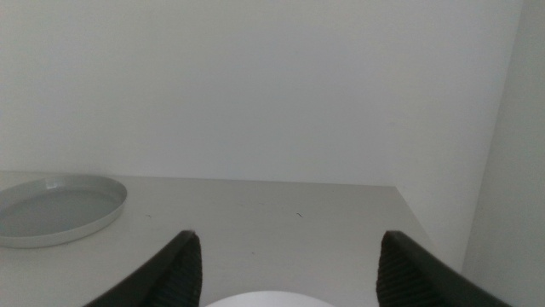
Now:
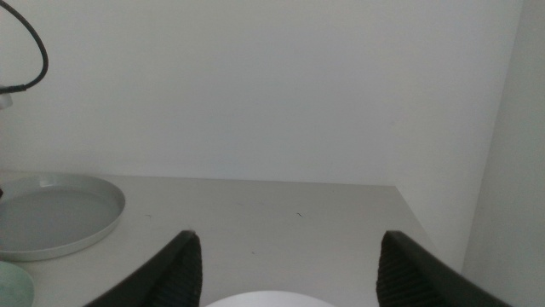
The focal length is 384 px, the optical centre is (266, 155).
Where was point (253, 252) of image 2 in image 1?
[253, 253]
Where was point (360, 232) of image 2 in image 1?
[360, 232]
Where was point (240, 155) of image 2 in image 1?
[240, 155]
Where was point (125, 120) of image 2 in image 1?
[126, 121]
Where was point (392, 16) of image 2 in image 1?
[392, 17]
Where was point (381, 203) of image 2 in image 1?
[381, 203]
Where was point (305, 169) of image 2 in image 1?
[305, 169]
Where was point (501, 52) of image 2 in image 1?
[501, 52]
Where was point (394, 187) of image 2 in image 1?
[394, 187]
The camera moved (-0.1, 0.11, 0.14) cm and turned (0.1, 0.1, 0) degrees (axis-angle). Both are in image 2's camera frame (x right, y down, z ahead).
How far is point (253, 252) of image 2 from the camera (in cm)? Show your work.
Same point in image 1: (253, 253)
Lens distortion: small
With the camera's turn undone = (253, 253) rotated by (-0.1, -0.1, 0) degrees = (252, 254)
Shift in y = 254 - 252 = 2 px, too small to triangulate
Depth by eye ≈ 45.1 cm
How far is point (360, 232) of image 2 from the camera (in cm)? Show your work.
Same point in image 1: (360, 232)
Lens distortion: small
With the camera's turn undone = (360, 232) rotated by (-0.1, -0.1, 0) degrees = (359, 233)
Shift in x = 359 - 360 = -1 px, too small to triangulate
Depth by eye ≈ 50.2 cm
